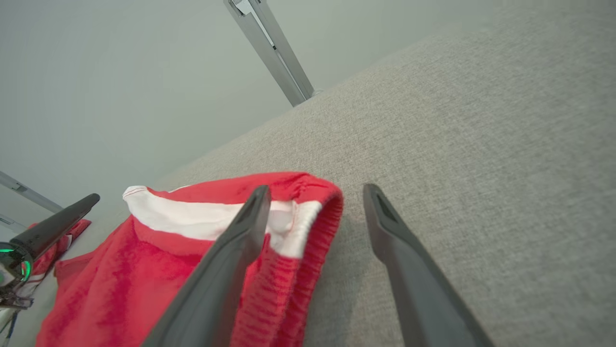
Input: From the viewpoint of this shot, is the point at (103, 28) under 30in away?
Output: Yes
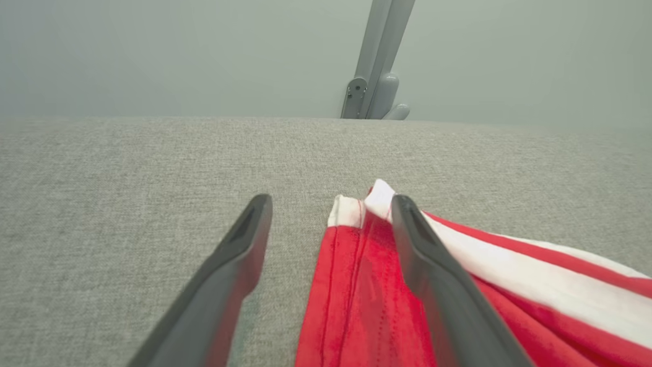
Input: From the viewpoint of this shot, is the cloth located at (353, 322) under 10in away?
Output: Yes
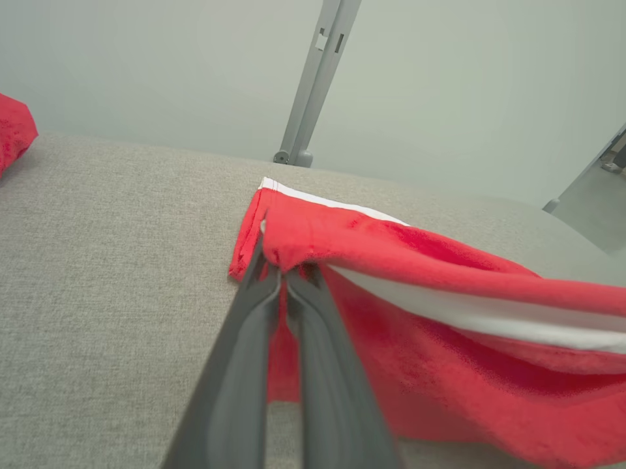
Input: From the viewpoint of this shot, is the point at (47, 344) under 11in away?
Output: Yes
